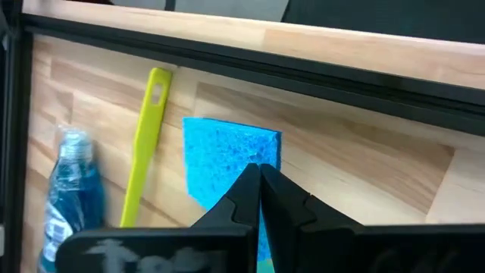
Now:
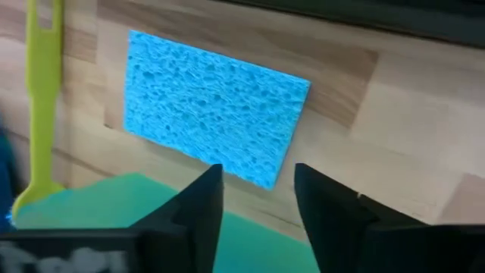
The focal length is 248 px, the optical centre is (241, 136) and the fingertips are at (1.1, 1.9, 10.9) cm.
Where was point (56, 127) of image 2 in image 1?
[146, 181]
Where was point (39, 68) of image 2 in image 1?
[145, 133]
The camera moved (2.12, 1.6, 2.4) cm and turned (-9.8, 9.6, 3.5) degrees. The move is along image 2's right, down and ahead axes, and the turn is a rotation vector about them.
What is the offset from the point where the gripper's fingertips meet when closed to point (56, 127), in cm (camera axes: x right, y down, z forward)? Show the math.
Same point in image 1: (146, 181)
Lens distortion: small
With the camera's turn undone = (146, 181) rotated by (9.8, -9.6, -3.5) degrees = (99, 147)
Disparity in x = 99 - 56 = 43 px
Pixels from centre = 99 - 241 = -142 px
Depth = (focal length × move right - pixels from centre × move ahead) / disparity = (248 × 2.12 - (-142) × 2.4) / 43 = (525.76 - (-340.8)) / 43 = 866.56 / 43 = 20.2 cm
Right of the camera ≈ -15.3 cm
Down from the camera ≈ -0.7 cm
From the fingertips = (right, down, depth) - fingertips = (-15.3, -0.7, 20.2) - (1.1, 1.9, 10.9) = (-16.4, -2.6, 9.3) cm
If I closed now, would that point be between the fingertips? no
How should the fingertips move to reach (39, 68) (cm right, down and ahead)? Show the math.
Same point in image 1: (145, 133)
Lens distortion: small
With the camera's turn undone = (145, 133) rotated by (9.8, -9.6, -3.5) degrees = (90, 96)
Disparity in x = 90 - 39 = 51 px
Pixels from centre = 90 - 241 = -151 px
Depth = (focal length × move right - pixels from centre × move ahead) / disparity = (248 × 2.12 - (-151) × 2.4) / 51 = (525.76 - (-362.4)) / 51 = 888.16 / 51 = 17.4 cm
Right of the camera = (x - centre x) × depth / focal length = (39 - 241) × 17.4 / 248 = -14.2 cm
Down from the camera = (y - centre y) × depth / focal length = (68 - 136) × 17.4 / 248 = -4.8 cm
From the fingertips = (right, down, depth) - fingertips = (-14.2, -4.8, 17.4) - (1.1, 1.9, 10.9) = (-15.3, -6.7, 6.5) cm
If I closed now, would that point be between the fingertips? no
